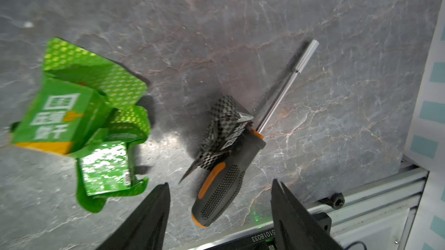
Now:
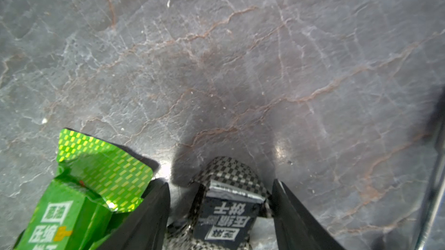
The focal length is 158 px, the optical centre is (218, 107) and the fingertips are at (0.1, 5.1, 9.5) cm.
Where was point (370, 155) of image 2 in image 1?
[285, 88]
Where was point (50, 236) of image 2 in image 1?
[58, 118]
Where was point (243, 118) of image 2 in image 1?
[217, 54]
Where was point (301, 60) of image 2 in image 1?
[257, 21]
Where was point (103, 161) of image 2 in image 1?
[101, 70]
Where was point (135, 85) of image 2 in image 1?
[136, 11]
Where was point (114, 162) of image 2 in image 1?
[113, 73]
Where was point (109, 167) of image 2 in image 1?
[108, 75]
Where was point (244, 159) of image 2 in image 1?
[215, 84]
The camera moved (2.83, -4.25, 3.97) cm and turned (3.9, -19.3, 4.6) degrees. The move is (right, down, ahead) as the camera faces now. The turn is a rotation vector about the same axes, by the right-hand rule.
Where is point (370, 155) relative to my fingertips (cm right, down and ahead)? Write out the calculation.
Match in image 1: (285, 88)
Lens distortion: small
Corrected for the turn = (285, 88) rotated by (-3.9, 19.3, -4.6) degrees = (359, 87)
Shift in y = 87 - 155 = -68 px
Pixels from centre = 87 - 107 = -20 px
Depth = (focal length × move down - pixels from centre × move ahead) / shift = (158 × (-4.25) - (-20) × 3.97) / (-68) = (-671.5 - (-79.4)) / (-68) = -592.1 / (-68) = 8.7 cm
Right of the camera = (x - centre x) × depth / focal length = (370 - 218) × 8.7 / 158 = 8.4 cm
Down from the camera = (y - centre y) × depth / focal length = (155 - 107) × 8.7 / 158 = 2.6 cm
From the fingertips = (right, down, depth) - fingertips = (8.4, 2.6, 8.7) - (0.1, 5.1, 9.5) = (8.3, -2.5, -0.8) cm
Between the fingers? no
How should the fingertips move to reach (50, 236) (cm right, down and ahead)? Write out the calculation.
Match in image 1: (58, 118)
Lens distortion: small
Corrected for the turn = (58, 118) rotated by (-3.9, 19.3, -4.6) degrees = (141, 134)
Shift in y = 134 - 236 = -102 px
Pixels from centre = 134 - 107 = 27 px
Depth = (focal length × move down - pixels from centre × move ahead) / shift = (158 × (-4.25) - 27 × 3.97) / (-102) = (-671.5 - 107.19) / (-102) = -778.69 / (-102) = 7.6 cm
Right of the camera ≈ -8.1 cm
Down from the camera ≈ 5.8 cm
From the fingertips = (right, down, depth) - fingertips = (-8.1, 5.8, 7.6) - (0.1, 5.1, 9.5) = (-8.2, 0.7, -1.9) cm
Between the fingers? no
